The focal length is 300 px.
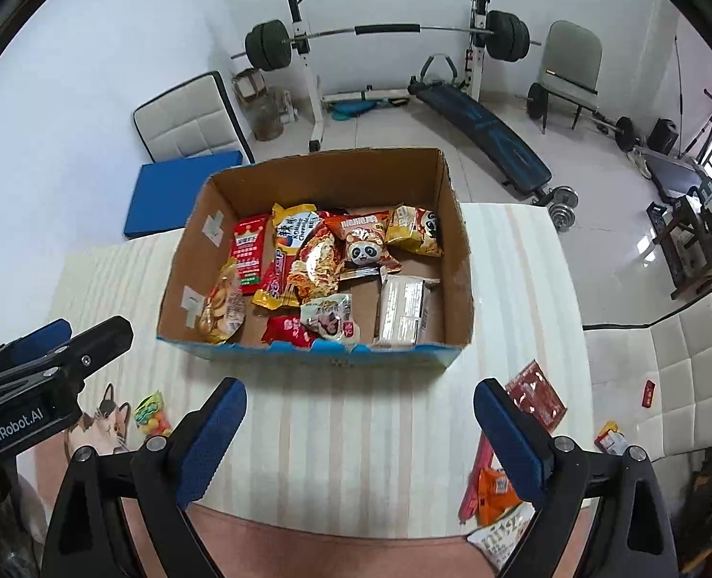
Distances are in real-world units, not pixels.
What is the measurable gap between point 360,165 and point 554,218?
1.313 metres

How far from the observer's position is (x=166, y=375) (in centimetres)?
38.9

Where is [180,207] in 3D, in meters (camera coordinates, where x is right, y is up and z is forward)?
(-0.591, 0.280, 0.849)

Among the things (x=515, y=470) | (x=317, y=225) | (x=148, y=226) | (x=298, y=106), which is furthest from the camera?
(x=298, y=106)

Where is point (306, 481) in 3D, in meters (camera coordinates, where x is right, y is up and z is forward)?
(-0.061, -0.235, 0.306)

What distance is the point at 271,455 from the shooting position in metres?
0.325

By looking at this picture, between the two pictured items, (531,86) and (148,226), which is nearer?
(148,226)

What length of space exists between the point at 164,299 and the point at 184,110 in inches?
36.22

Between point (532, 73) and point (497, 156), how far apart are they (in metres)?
1.136

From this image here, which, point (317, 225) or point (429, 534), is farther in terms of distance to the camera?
point (317, 225)

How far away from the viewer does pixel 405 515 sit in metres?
0.274

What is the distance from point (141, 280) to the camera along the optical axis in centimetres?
48.3

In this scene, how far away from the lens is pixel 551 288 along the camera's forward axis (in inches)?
14.50

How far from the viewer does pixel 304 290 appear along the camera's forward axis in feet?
1.236

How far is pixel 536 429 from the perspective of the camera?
0.072 metres

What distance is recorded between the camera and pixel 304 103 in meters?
1.921

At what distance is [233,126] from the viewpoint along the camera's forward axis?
90.5 cm

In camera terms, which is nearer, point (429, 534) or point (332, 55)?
point (429, 534)

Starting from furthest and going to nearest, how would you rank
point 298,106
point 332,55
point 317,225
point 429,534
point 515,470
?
point 298,106 → point 332,55 → point 317,225 → point 429,534 → point 515,470

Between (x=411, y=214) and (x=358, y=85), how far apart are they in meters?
1.971

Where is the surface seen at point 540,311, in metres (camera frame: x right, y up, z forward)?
(0.259, -0.030, 0.358)

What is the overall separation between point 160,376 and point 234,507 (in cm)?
23.8

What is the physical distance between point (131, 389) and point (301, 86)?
85.35 inches
